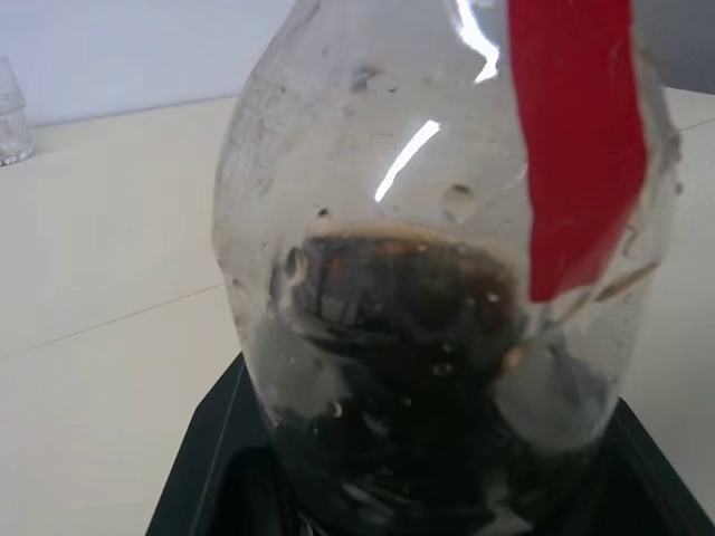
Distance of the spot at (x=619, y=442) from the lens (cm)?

6.7 cm

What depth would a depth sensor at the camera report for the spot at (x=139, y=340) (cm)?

19.3 cm

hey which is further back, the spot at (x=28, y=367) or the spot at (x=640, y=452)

the spot at (x=28, y=367)

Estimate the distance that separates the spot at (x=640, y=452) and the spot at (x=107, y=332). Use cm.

20.4 cm

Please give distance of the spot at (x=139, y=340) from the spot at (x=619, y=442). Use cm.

18.6 cm

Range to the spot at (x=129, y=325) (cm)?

20.1 cm

